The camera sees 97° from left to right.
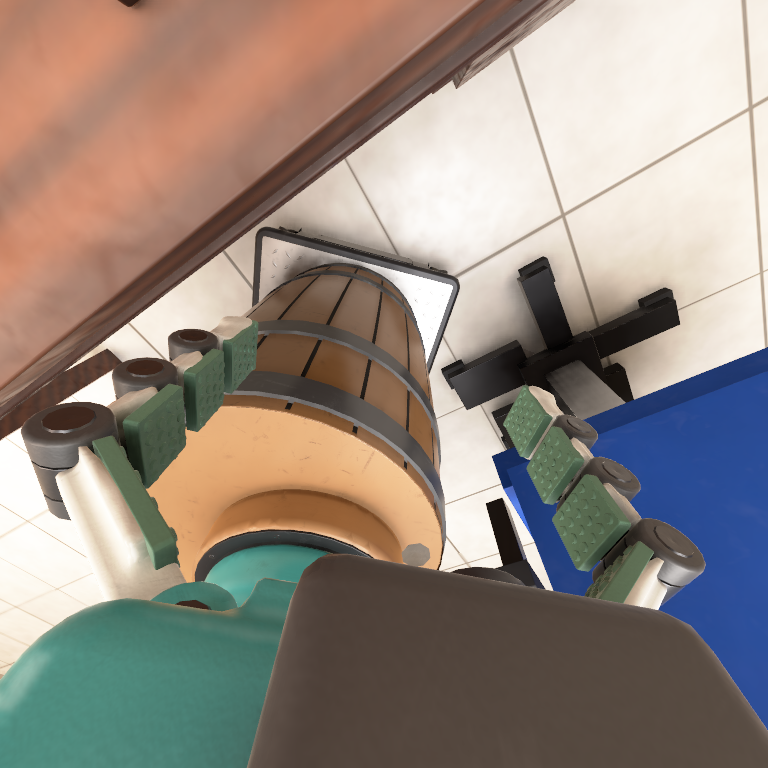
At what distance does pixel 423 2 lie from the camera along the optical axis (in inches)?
4.20

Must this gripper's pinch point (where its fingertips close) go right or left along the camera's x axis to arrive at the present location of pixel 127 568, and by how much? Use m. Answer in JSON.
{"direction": "left", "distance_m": 0.045}

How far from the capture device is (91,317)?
0.165 metres

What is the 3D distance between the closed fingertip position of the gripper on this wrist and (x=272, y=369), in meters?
0.186

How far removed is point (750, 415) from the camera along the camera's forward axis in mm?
392

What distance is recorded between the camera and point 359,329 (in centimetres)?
42.5

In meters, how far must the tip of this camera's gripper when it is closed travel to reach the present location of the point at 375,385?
0.194

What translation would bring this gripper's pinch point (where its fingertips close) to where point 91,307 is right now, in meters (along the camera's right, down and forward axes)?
(-0.142, -0.033, 0.011)

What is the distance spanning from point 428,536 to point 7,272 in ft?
1.126

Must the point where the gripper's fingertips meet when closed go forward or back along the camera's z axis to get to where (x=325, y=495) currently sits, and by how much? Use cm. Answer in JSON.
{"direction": "forward", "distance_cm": 15.2}

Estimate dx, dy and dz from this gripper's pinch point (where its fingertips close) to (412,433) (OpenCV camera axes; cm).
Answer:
(2.6, 5.3, 18.9)

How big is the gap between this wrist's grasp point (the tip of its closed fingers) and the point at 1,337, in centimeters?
19.8

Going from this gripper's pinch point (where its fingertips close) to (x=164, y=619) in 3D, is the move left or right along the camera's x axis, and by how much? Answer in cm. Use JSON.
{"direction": "left", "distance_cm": 2.6}

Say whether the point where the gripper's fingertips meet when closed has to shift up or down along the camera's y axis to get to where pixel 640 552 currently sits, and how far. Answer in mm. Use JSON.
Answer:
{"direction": "down", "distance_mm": 44}

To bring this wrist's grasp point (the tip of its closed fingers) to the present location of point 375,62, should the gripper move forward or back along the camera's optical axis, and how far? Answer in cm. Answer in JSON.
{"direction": "back", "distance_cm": 3.6}

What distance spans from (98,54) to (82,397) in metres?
1.426

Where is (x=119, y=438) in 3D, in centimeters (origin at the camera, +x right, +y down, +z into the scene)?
(-6.6, 1.4, 8.4)

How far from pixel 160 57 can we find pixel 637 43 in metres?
1.001

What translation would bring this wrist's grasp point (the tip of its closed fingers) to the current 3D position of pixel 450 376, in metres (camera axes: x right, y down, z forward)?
(0.199, -0.019, 0.871)

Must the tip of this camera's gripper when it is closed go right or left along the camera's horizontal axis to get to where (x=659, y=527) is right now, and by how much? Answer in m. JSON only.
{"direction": "right", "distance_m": 0.069}
